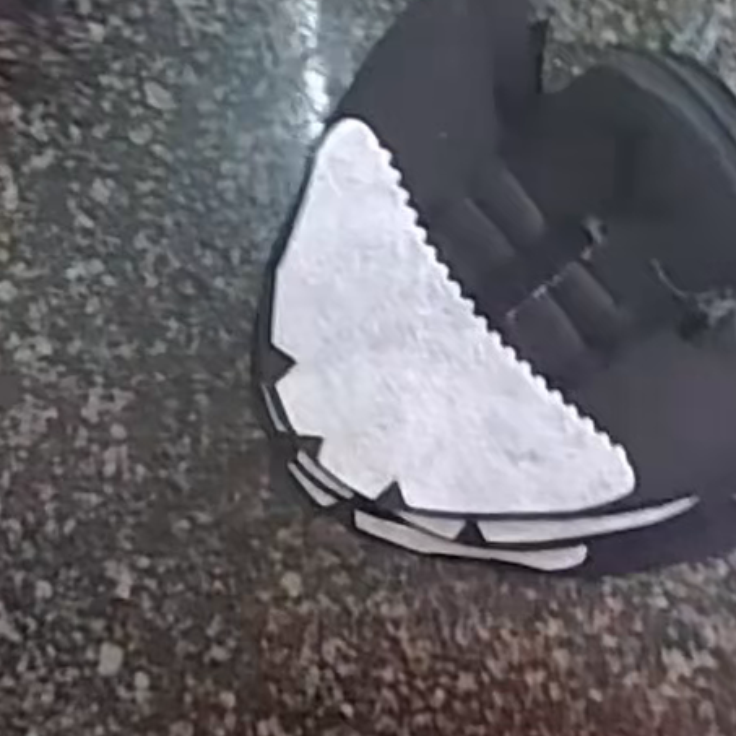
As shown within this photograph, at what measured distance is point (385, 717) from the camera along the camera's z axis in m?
0.396

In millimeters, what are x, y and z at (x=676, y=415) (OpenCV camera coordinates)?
(104, 16, 383)

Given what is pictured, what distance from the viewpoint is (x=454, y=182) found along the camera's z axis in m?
0.373

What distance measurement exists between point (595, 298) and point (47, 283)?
7.42 inches

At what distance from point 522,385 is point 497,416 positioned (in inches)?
0.52

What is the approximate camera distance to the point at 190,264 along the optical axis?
391 millimetres

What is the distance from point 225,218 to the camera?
1.281ft

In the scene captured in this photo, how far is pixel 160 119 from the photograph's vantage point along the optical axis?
0.388 meters

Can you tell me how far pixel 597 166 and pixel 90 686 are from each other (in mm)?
248

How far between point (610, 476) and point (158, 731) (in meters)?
0.178

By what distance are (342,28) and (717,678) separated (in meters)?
0.264

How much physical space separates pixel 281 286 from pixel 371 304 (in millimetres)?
31

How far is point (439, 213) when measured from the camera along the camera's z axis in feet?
1.225

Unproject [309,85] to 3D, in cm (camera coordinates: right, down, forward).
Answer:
(-2.1, -9.9, 38.9)

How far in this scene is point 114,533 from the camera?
1.281 feet

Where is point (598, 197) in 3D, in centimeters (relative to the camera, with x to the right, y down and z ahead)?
(7.7, -5.7, 37.3)

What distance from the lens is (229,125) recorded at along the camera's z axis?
39.0 cm

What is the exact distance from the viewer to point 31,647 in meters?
0.388
